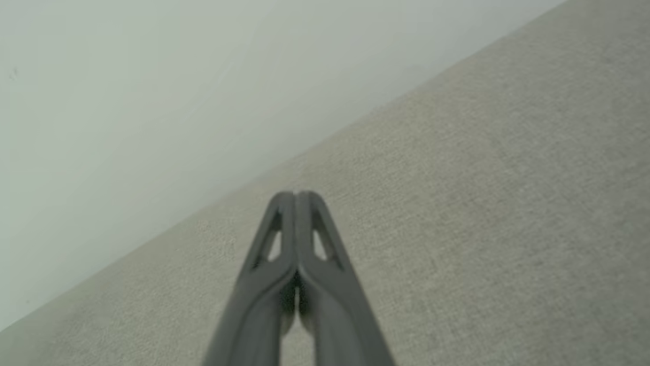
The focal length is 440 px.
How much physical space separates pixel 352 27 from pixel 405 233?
1.278 feet

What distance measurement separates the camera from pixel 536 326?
19.5 cm

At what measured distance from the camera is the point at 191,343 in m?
0.31

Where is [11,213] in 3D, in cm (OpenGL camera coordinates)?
(-54.5, -5.2, -70.9)

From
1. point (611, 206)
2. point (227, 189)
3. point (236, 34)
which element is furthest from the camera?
point (227, 189)

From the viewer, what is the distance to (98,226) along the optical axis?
732 mm

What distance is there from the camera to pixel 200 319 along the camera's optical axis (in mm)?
326

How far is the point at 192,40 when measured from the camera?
57.6 cm

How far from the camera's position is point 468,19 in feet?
1.93

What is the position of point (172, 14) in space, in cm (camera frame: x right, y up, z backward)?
(-20.1, 22.3, -55.7)

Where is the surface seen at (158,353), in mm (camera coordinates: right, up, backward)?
(-127, -130, -322)

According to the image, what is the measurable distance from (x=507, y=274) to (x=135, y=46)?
1.800 feet

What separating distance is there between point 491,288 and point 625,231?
6.4 cm

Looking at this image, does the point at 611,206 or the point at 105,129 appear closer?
the point at 611,206

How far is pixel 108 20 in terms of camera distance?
1.819 ft

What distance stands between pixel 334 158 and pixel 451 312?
0.22 meters

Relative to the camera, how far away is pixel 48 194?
2.266ft

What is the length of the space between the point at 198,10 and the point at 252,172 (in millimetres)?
252

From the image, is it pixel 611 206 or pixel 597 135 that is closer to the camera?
pixel 611 206

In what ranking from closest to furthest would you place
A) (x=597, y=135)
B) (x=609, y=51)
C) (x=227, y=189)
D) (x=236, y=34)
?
(x=597, y=135)
(x=609, y=51)
(x=236, y=34)
(x=227, y=189)

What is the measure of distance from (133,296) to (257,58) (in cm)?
35.0

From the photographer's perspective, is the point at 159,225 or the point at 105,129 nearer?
the point at 105,129

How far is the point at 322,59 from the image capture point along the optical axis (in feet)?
1.98
